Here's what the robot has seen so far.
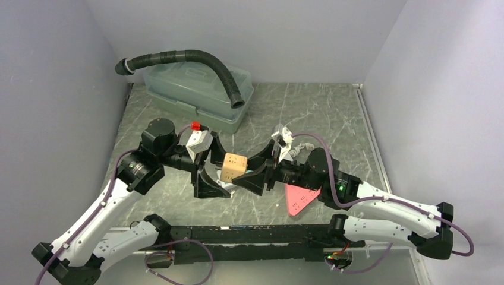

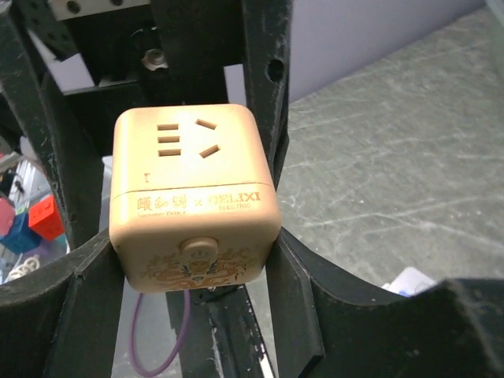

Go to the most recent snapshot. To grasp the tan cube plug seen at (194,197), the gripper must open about 5 cm.
